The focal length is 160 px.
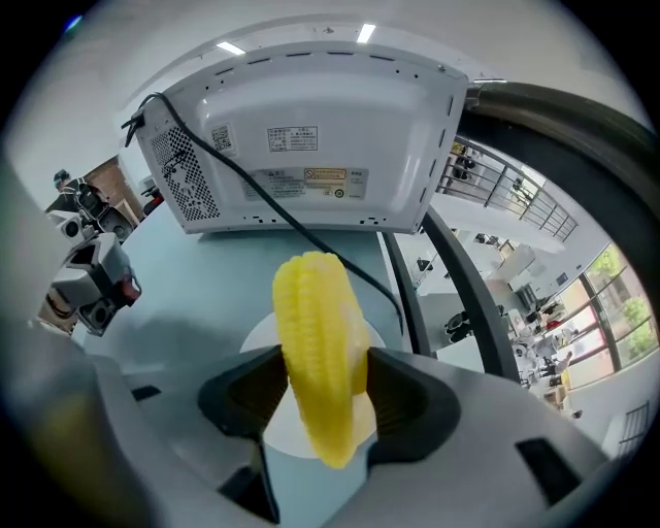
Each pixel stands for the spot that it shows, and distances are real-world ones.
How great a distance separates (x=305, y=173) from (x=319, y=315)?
0.469 ft

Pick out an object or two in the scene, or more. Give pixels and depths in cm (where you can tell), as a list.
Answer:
- round white plate (257, 344)
- yellow corn cob (319, 352): 7.3 cm
- dark curved metal railing (578, 134)
- boxy white microwave oven (309, 134): 11.8 cm

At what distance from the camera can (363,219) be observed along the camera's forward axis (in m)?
0.213

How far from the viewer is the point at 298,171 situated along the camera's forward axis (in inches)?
5.73

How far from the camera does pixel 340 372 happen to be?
72 millimetres

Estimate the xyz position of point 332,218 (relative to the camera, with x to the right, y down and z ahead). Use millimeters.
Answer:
(4, -71, 215)

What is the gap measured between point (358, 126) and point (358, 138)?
0.038 feet

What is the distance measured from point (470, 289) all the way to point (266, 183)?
282 millimetres

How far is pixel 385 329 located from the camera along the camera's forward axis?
173mm

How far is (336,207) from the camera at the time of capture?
0.609 feet

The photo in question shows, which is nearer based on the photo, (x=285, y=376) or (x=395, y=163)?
(x=285, y=376)

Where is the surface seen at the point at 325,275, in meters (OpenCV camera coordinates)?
(-0.002, 0.004, 0.082)

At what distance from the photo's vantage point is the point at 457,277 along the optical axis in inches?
7.38

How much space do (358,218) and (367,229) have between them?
3.1 cm

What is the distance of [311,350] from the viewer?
2.90 inches

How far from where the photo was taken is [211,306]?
17.7cm

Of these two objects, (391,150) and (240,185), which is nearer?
(391,150)

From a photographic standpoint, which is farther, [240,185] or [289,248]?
[289,248]
